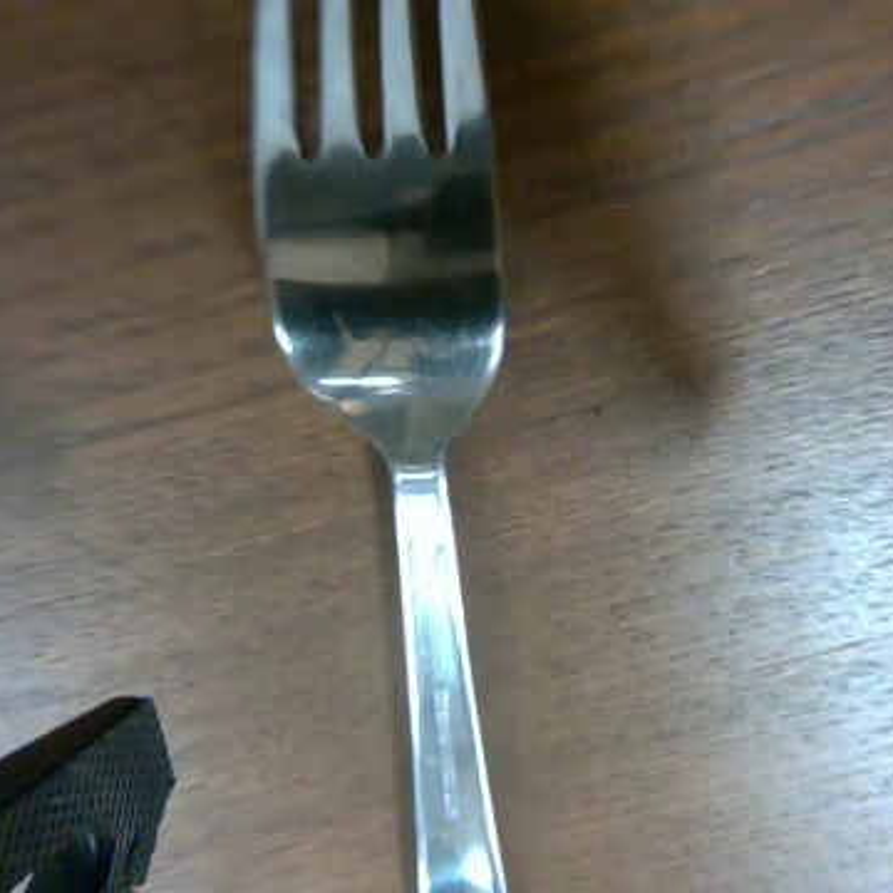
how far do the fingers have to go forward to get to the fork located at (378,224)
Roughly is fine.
2 cm along the approach axis.
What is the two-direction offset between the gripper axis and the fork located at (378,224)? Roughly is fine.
Go 2 cm to the left and 6 cm up.
